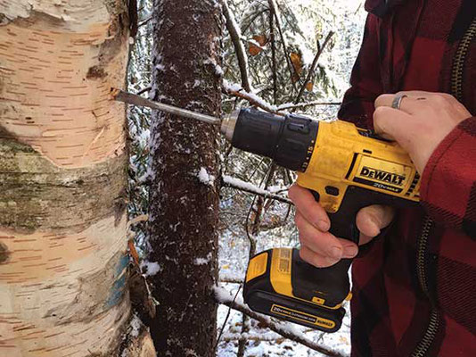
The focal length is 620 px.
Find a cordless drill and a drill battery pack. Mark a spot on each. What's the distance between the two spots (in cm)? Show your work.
Cordless drill: at (330, 180), depth ≈ 60.7 cm
Drill battery pack: at (297, 289), depth ≈ 69.0 cm
Offset in the image plane ≈ 12.3 cm
Depth offset = 69.0 - 60.7 = 8.3 cm
Distance = √(offset in the image plane² + depth offset²) = √(12.3² + 8.3²) = 14.8 cm
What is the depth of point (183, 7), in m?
0.773
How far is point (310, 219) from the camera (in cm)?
63.3
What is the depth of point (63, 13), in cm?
45.8
